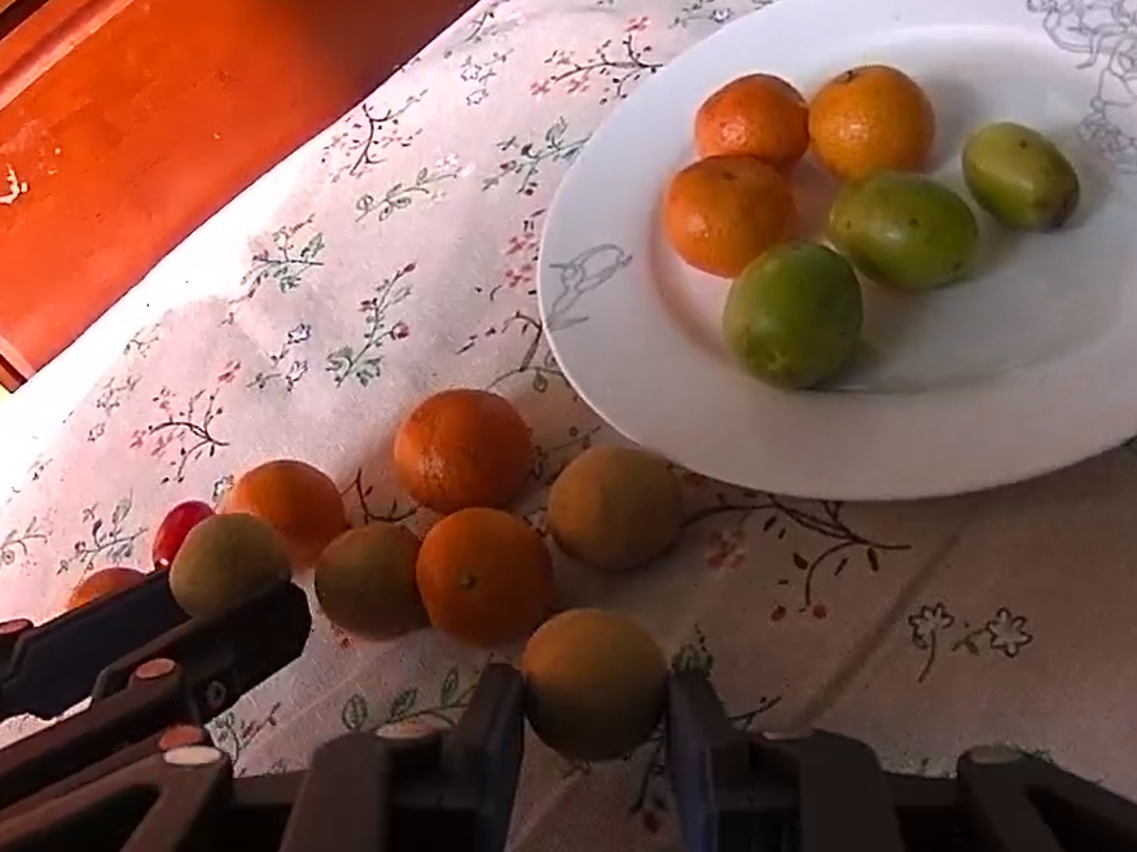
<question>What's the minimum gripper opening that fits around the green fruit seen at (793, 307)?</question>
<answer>3.2 centimeters, roughly.</answer>
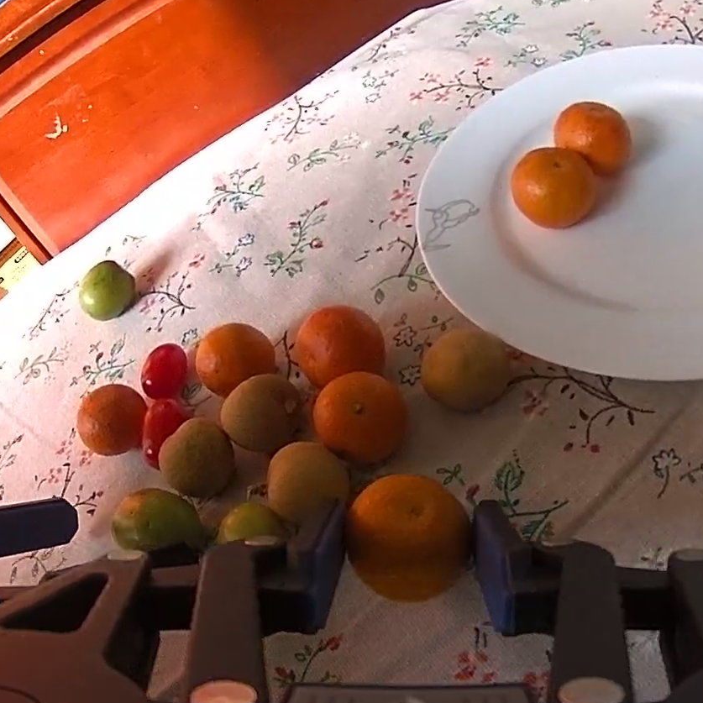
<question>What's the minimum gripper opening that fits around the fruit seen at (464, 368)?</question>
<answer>2.8 centimeters, roughly.</answer>
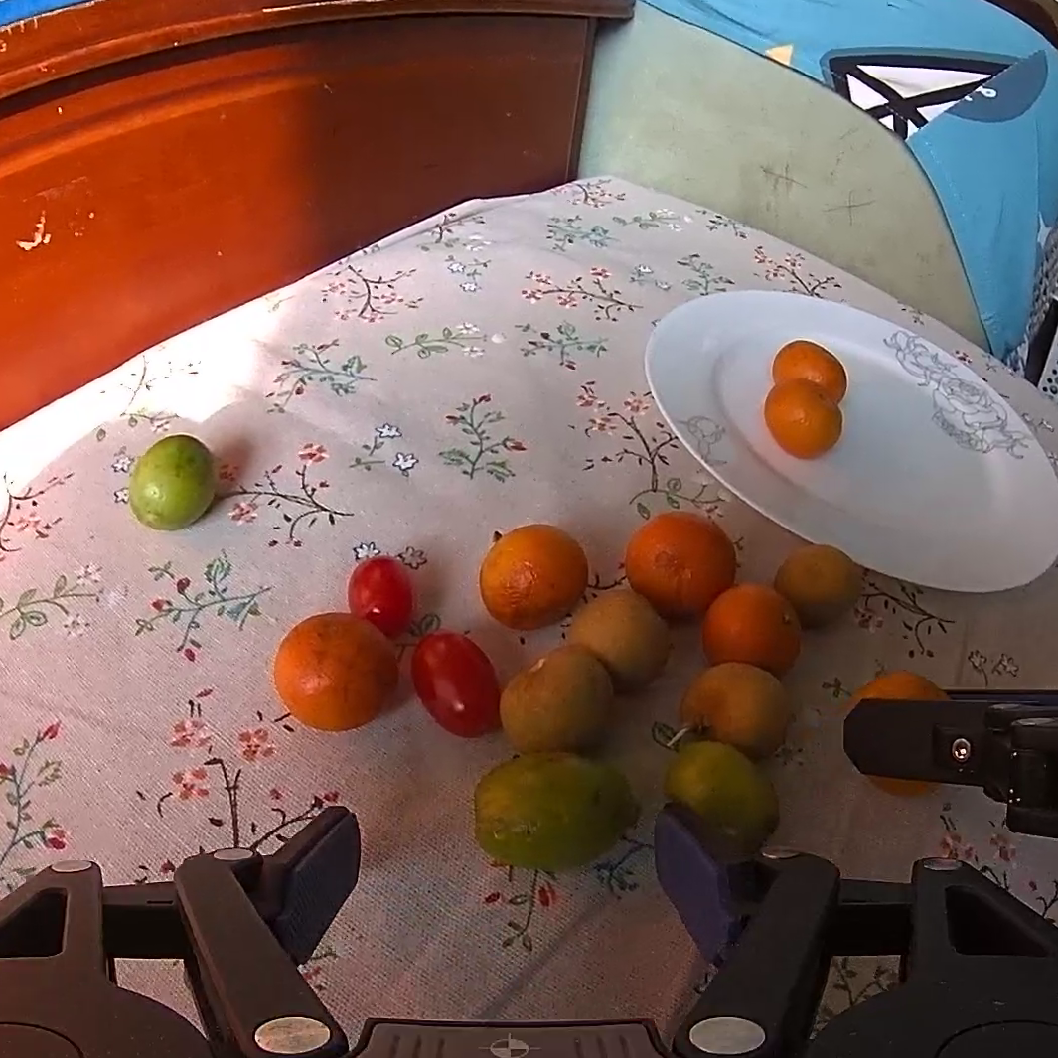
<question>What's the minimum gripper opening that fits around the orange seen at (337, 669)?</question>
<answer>3.0 centimeters, roughly.</answer>
